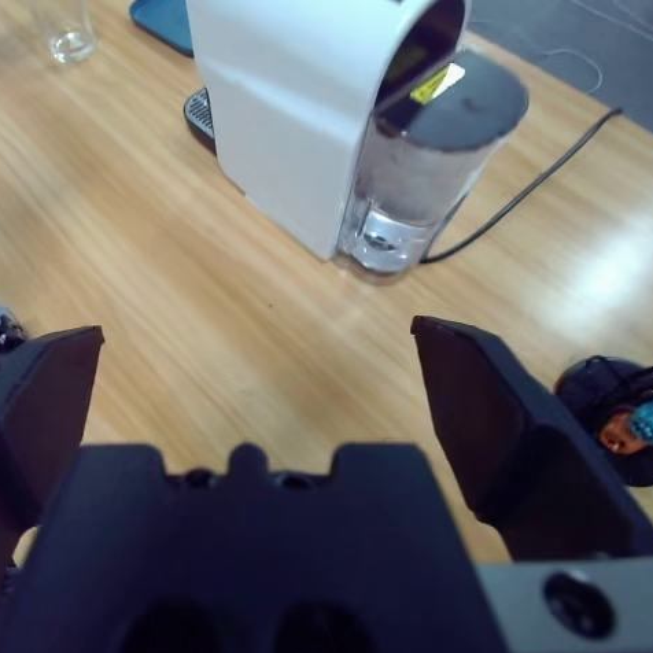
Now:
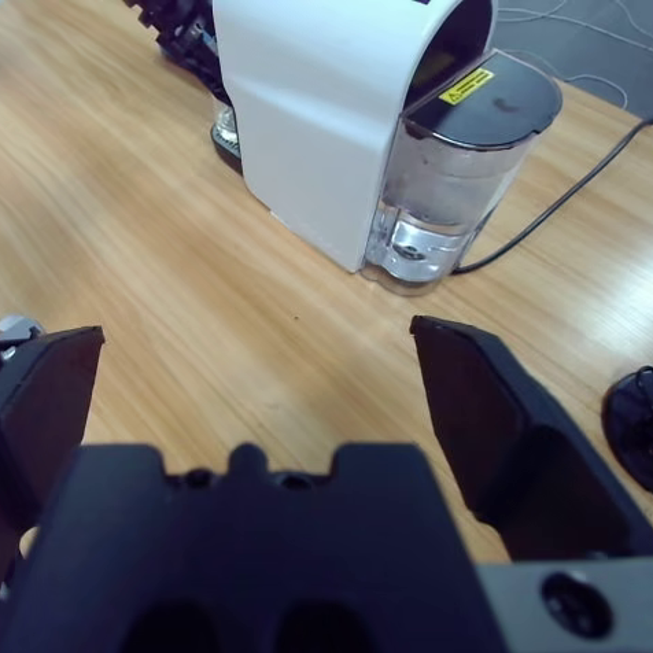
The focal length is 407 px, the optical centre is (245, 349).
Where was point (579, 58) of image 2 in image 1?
[556, 32]
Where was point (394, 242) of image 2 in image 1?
[365, 232]
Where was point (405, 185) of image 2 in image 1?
[376, 180]
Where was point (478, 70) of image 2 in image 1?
[449, 66]
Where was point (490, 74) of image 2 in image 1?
[461, 71]
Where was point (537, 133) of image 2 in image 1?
[502, 135]
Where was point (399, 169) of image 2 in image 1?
[371, 164]
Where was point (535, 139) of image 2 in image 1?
[500, 140]
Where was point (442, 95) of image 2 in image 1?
[413, 92]
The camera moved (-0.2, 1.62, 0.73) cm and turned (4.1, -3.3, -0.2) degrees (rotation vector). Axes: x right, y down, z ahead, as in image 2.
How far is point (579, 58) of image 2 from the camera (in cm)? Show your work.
In image 1: (556, 32)
Lens distortion: too large to triangulate
Depth ≈ 165.7 cm
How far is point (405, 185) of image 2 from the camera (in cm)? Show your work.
In image 1: (376, 180)
Lens distortion: small
Without the rotation = (376, 180) rotated by (-4.1, 3.3, 0.2) degrees = (399, 211)
Parallax in y = 211 - 185 = 26 px
Pixels from centre = 211 - 349 = -138 px
Depth = (focal length * move down - pixels from centre * move ahead) / parallax = (407 * 1.62 - (-138) * 0.73) / 26 = (659.34 - (-100.74)) / 26 = 760.08 / 26 = 29.2 cm
